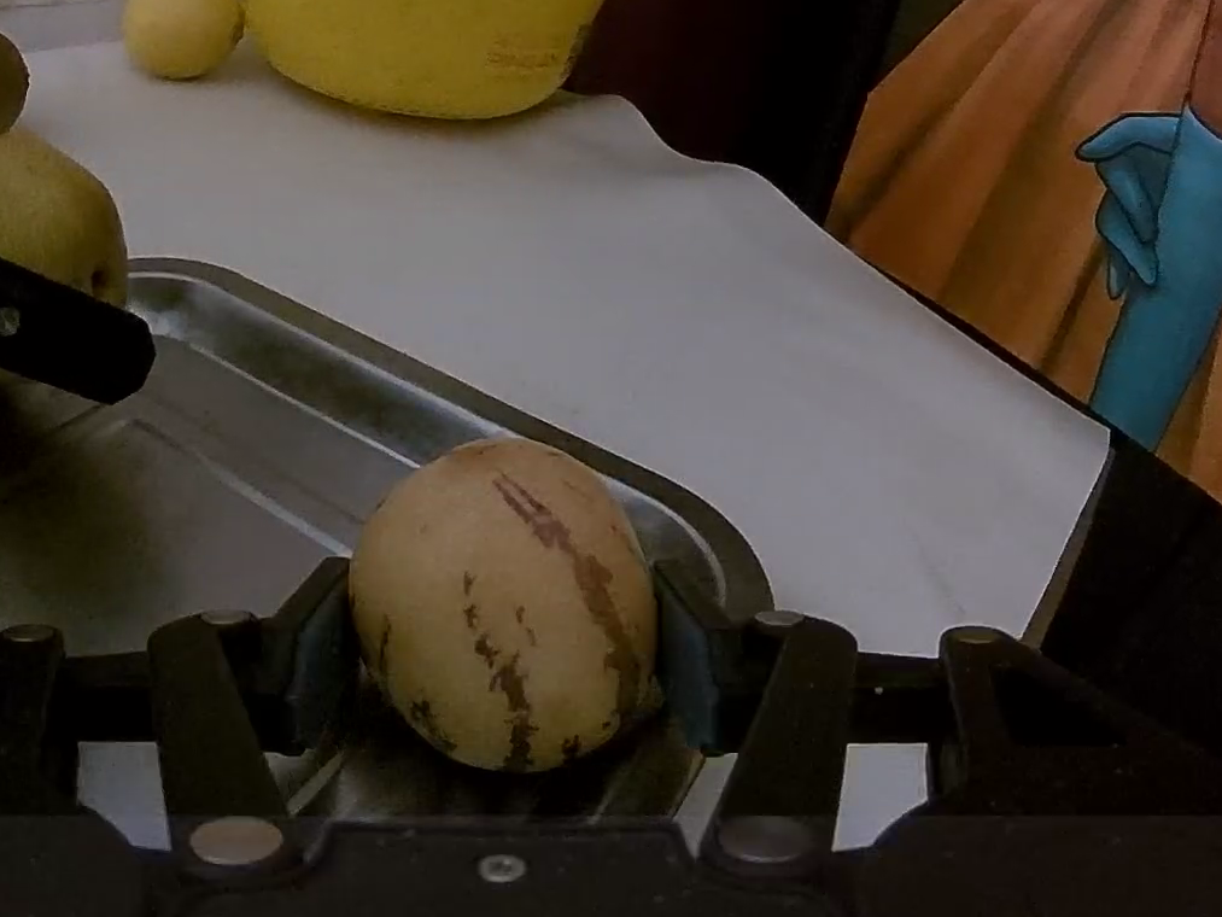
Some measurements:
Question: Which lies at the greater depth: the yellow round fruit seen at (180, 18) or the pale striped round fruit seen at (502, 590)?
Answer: yellow round fruit

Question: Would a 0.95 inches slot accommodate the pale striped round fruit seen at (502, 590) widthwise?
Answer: No.

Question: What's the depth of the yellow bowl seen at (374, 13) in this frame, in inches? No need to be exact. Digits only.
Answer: 14

